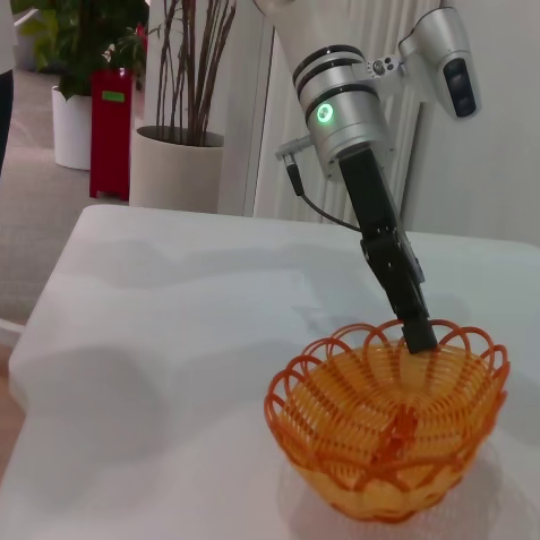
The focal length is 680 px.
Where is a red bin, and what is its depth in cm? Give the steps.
Position in the image: (111, 126)
Edge pixels: (111, 196), (112, 70)
Size in the image = √((112 - 111)² + (196 - 70)²) = 126 px
Actual size ≈ 60.2 cm
Distance from the camera = focal length · actual size / size in the image = 680 · 60.2 / 126 = 324.9 cm
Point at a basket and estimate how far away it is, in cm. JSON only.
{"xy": [379, 435], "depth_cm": 41.3}
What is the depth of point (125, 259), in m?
0.687
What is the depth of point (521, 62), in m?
1.375
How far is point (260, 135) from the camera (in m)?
1.859
